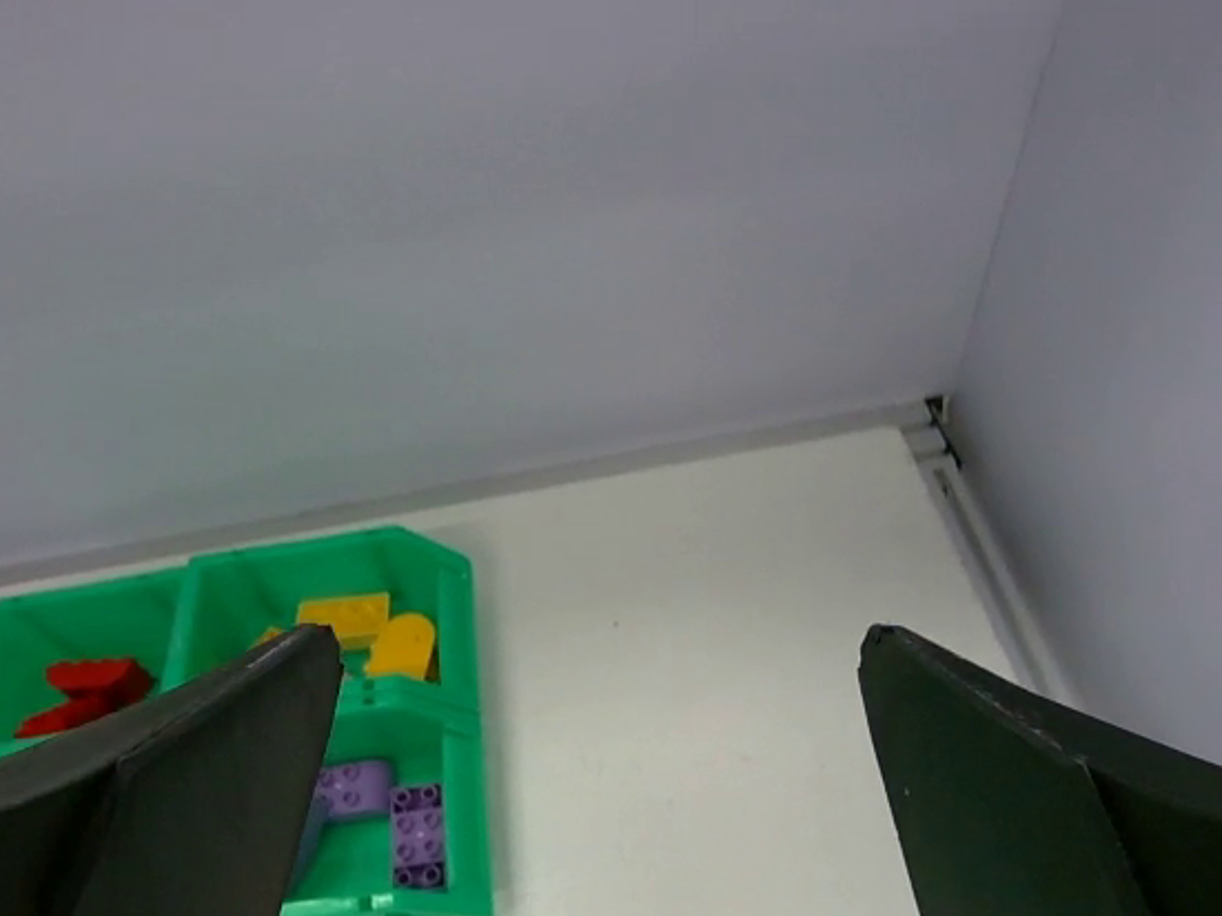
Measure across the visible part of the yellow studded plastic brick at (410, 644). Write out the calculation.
True span: about 3.8 cm
Opposite edges: (376, 643), (434, 646)
Span in pixels = sqrt((434 - 376)^2 + (646 - 643)^2) = 58 px
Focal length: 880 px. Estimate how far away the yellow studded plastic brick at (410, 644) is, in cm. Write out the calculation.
Distance = focal length * true span / span in pixels = 880 * 3.8 / 58 = 57.7 cm
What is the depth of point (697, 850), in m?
0.505
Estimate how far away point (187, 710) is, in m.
0.103
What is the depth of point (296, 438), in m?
0.650
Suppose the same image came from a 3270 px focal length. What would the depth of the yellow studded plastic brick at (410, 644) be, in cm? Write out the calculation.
Distance = focal length * true span / span in pixels = 3270 * 3.8 / 58 = 214.2 cm
